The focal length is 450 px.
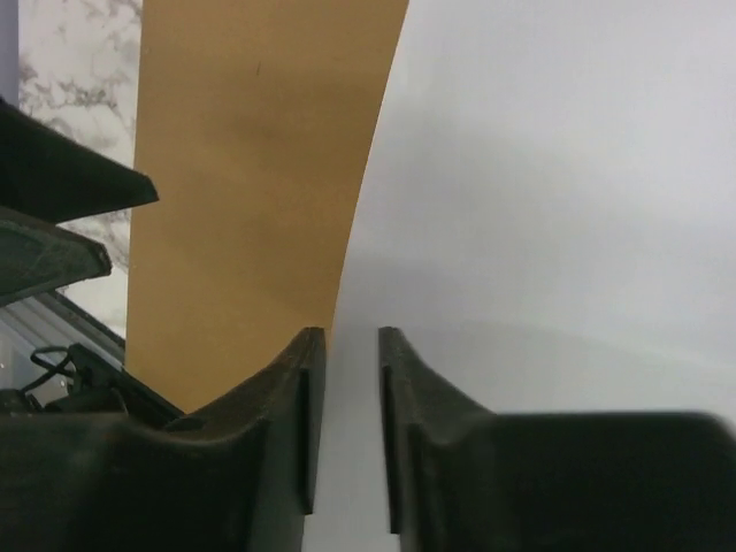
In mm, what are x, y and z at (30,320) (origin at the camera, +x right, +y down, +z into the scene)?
(-426, 52, 558)

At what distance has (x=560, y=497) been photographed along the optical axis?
30mm

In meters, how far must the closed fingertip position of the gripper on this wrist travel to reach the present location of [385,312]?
0.142

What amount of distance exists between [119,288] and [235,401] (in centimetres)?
42.9

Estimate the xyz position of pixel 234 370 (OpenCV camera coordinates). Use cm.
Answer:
(-11.4, 7.7, 37.5)

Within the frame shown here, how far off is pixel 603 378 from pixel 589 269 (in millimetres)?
59

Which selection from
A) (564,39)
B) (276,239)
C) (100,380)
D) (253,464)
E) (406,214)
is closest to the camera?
(253,464)

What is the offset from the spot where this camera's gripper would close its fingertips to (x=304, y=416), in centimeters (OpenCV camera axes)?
(-0.9, 1.2, -4.5)

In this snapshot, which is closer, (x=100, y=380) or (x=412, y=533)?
(x=412, y=533)

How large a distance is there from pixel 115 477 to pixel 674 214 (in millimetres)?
233

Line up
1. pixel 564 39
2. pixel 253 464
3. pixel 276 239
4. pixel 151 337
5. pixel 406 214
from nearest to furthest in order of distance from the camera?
pixel 253 464 < pixel 564 39 < pixel 406 214 < pixel 276 239 < pixel 151 337

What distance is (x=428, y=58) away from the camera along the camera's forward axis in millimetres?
249

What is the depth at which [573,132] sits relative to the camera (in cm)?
21.7

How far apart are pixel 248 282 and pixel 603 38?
0.896 feet

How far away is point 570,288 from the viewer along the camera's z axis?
221 millimetres

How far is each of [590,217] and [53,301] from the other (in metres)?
0.571

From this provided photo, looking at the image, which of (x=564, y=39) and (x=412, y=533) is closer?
(x=412, y=533)

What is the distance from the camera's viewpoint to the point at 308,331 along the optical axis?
0.453ft

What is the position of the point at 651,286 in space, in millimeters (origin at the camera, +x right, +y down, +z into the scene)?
(132, 4, 211)

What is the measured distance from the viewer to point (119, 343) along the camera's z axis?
46.9 cm

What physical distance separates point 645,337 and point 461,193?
4.65 inches

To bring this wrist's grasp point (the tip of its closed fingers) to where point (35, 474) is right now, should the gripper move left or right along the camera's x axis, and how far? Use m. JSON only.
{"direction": "left", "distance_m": 0.018}

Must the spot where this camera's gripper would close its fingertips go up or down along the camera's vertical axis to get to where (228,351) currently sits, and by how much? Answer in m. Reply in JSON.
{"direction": "down", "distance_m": 0.041}

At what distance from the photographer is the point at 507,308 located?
0.250 metres

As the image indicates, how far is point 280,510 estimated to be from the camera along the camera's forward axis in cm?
8.0

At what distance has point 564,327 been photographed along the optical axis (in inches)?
8.92

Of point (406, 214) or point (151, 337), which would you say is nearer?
point (406, 214)
